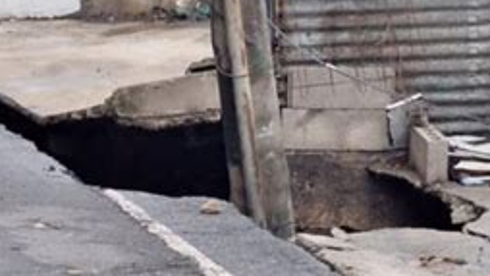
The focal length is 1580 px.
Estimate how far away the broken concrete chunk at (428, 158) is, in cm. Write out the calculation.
Edges: (428, 125), (428, 184)
True size: about 33.2 cm
Size in pixels = 184 - 125 = 59 px
Distance = focal length * true size / size in pixels = 1580 * 33.2 / 59 = 889.1 cm
